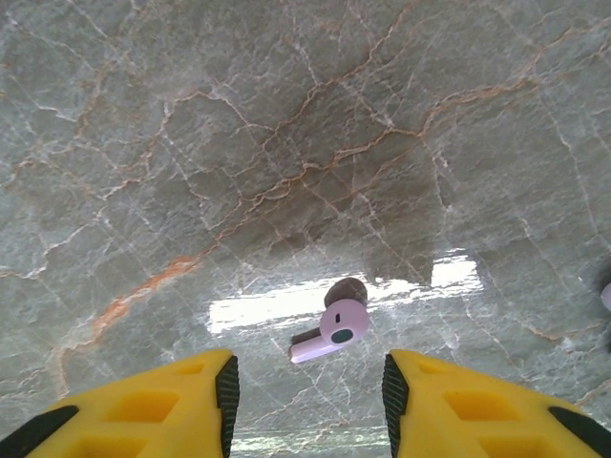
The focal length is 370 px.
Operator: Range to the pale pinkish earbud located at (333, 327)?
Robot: 11.8 centimeters.
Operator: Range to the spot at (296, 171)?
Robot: 11.0 centimeters.
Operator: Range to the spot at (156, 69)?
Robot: 10.6 centimeters.
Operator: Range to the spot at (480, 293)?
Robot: 11.6 centimeters.
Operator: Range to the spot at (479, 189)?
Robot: 10.6 centimeters.
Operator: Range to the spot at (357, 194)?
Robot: 11.0 centimeters.
